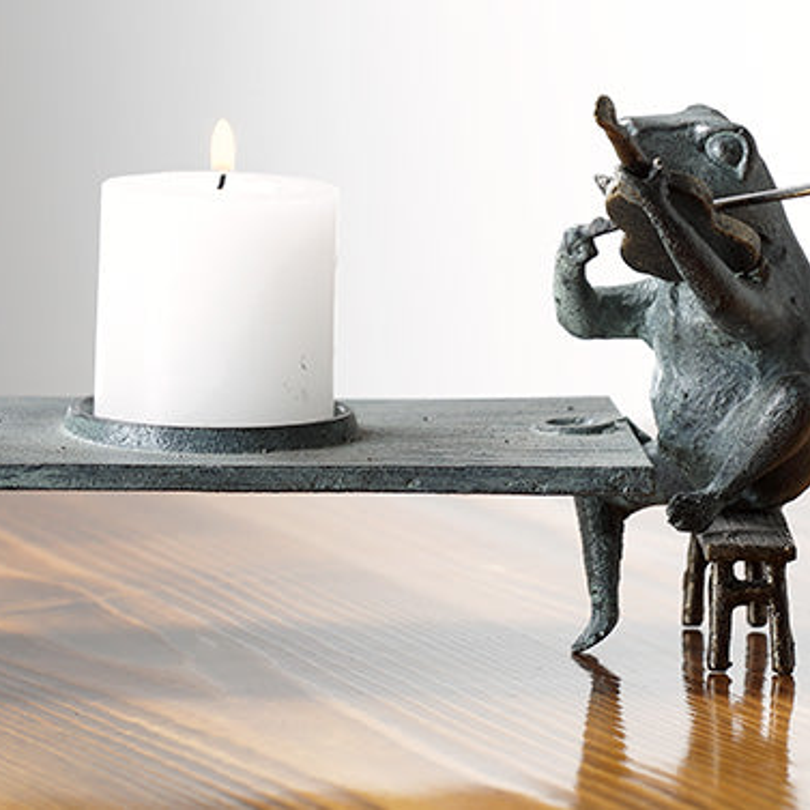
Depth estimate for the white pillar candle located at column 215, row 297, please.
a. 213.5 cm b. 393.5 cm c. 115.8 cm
c
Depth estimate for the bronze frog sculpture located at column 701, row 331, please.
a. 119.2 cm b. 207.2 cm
a
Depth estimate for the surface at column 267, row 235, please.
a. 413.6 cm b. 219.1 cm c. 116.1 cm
c
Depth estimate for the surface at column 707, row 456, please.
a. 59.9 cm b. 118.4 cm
b
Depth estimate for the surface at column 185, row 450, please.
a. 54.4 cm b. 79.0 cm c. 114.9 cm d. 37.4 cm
c
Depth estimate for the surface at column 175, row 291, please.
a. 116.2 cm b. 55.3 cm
a
